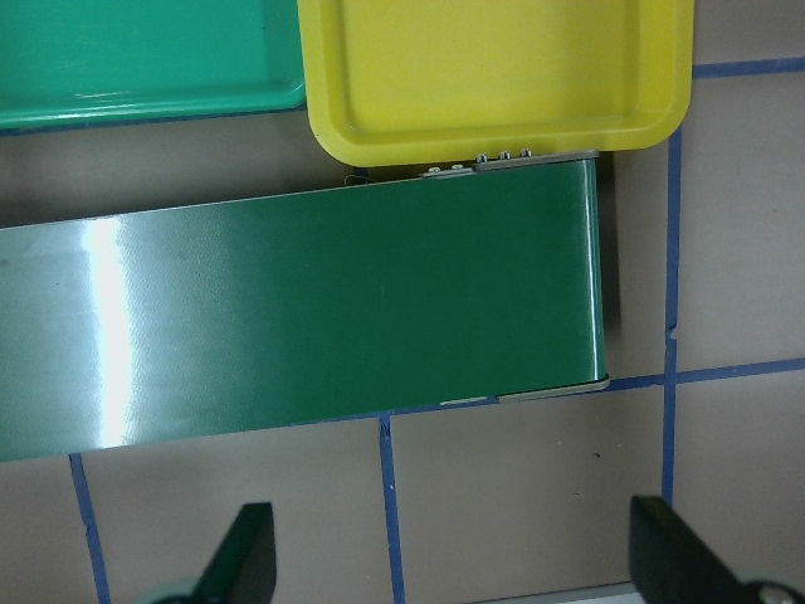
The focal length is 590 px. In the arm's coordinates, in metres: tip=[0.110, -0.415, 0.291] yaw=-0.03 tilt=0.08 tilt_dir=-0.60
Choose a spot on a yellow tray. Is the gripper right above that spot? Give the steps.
Yellow tray: pixel (415, 81)
Going straight down, the gripper lands at: (399, 336)
Offset right in the image ≈ 0.019 m
Offset up in the image ≈ 0.174 m
Image right, in the arm's axes = (cos(yaw), sin(yaw)) = (cos(-0.03), sin(-0.03)) = (1.000, -0.030)
Image up, in the arm's axes = (-sin(yaw), cos(yaw)) = (0.030, 1.000)
Move = offset right * image right + offset up * image up = 0.019 * (1.000, -0.030) + 0.174 * (0.030, 1.000) = (0.024, 0.173) m
Goal = tip + move = (0.110, -0.415) + (0.024, 0.173) = (0.134, -0.242) m
Length of the move = sqrt(0.024^2 + 0.173^2) = 0.175 m
Lined up (within 0.02 m)? 0.175 >= 0.02, so no
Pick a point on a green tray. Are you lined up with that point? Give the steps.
Green tray: pixel (82, 62)
Going straight down, the gripper lands at: (399, 336)
Offset right in the image ≈ -0.210 m
Offset up in the image ≈ 0.189 m
Image right, in the arm's axes = (cos(yaw), sin(yaw)) = (cos(-0.03), sin(-0.03)) = (1.000, -0.030)
Image up, in the arm's axes = (-sin(yaw), cos(yaw)) = (0.030, 1.000)
Move = offset right * image right + offset up * image up = -0.210 * (1.000, -0.030) + 0.189 * (0.030, 1.000) = (-0.204, 0.195) m
Goal = tip + move = (0.110, -0.415) + (-0.204, 0.195) = (-0.094, -0.220) m
Length of the move = sqrt((-0.204)^2 + 0.195^2) = 0.282 m
Lined up (within 0.02 m)? 0.282 >= 0.02, so no
